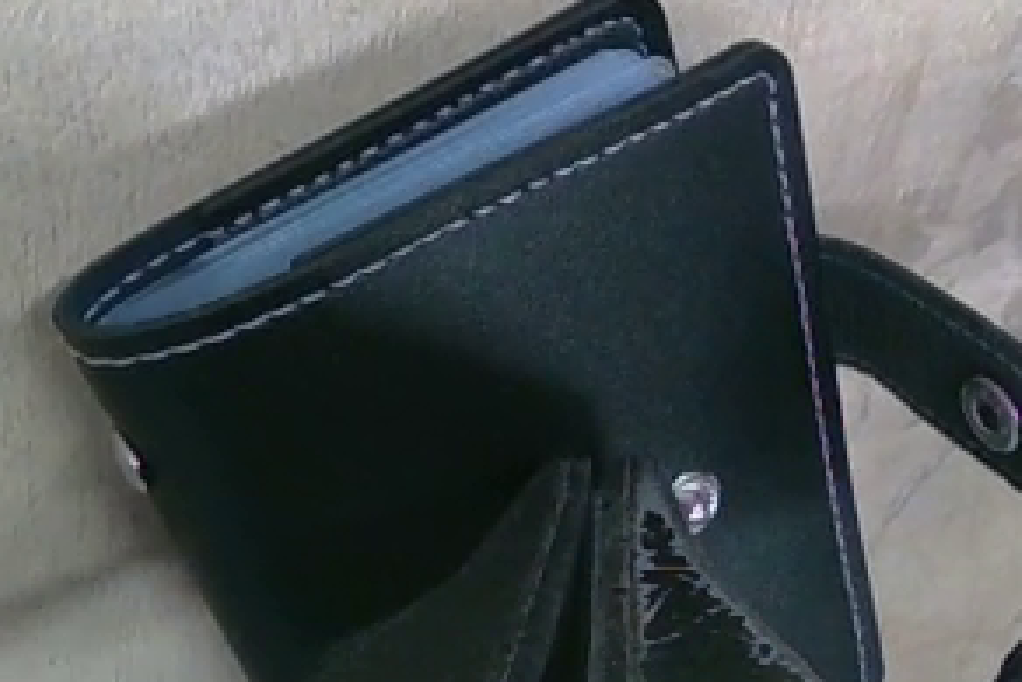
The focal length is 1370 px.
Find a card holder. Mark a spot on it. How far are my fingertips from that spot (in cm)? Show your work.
Where the fingertips would meet: at (600, 486), depth: about 14.8 cm
Card holder: at (334, 417), depth: about 13.2 cm
Forward = object depth - fingertip depth = 13.2 - 14.8 = -1.6 cm
Right of the fingertips: about -2.5 cm
Down from the fingertips: about -0.9 cm
Distance = sqrt(forward^2 + right^2 + down^2) = sqrt((-1.6)^2 + (-2.5)^2 + (-0.9)^2) = 3.1 cm
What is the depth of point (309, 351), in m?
0.128
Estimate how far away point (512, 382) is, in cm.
14.0
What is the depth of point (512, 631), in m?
0.093
